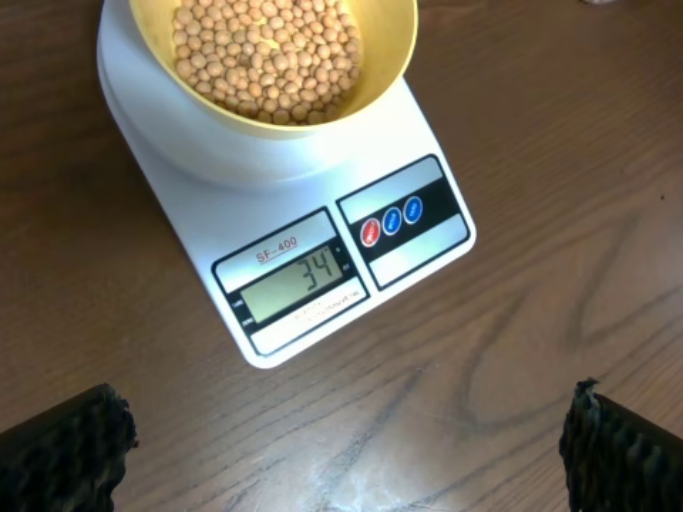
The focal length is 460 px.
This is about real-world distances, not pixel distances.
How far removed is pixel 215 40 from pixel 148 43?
0.054 m

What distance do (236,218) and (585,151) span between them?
0.248 meters

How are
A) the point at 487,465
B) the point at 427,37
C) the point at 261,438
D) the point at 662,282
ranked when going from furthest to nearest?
the point at 662,282 > the point at 427,37 > the point at 487,465 > the point at 261,438

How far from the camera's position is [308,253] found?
0.795 feet

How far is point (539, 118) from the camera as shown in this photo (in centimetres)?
31.4

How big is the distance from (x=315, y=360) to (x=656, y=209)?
273mm

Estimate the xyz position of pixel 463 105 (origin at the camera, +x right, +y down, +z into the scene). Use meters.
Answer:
(0.080, -0.098, 0.300)

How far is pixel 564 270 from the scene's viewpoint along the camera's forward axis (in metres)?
0.305

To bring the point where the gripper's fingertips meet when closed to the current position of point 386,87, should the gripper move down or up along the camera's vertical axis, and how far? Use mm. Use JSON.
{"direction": "up", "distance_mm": 105}

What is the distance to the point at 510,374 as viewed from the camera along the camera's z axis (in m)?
0.286

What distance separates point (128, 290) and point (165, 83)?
10.4 centimetres

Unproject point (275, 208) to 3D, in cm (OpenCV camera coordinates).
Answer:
(-3.4, -2.4, 23.7)

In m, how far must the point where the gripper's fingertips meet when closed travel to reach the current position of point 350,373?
0.169

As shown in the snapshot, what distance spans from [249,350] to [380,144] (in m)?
0.131

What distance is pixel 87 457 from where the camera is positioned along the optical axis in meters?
0.085

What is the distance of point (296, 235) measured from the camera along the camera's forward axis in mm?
240

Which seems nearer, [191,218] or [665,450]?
[665,450]

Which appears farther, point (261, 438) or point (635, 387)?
point (635, 387)

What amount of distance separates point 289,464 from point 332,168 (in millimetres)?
159

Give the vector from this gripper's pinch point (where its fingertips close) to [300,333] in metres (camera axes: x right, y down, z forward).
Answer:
(-0.022, 0.006, 0.145)

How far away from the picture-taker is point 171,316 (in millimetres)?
240

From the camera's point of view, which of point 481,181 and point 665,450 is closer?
point 665,450

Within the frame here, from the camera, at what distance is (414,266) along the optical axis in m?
0.261

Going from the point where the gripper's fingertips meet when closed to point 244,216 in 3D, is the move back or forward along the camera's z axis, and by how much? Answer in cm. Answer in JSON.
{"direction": "forward", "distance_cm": 13.7}

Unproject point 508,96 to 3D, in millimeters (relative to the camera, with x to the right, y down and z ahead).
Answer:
(113, -109, 310)

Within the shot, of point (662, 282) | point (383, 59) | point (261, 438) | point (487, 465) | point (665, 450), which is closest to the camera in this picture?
point (665, 450)

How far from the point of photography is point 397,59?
204 mm
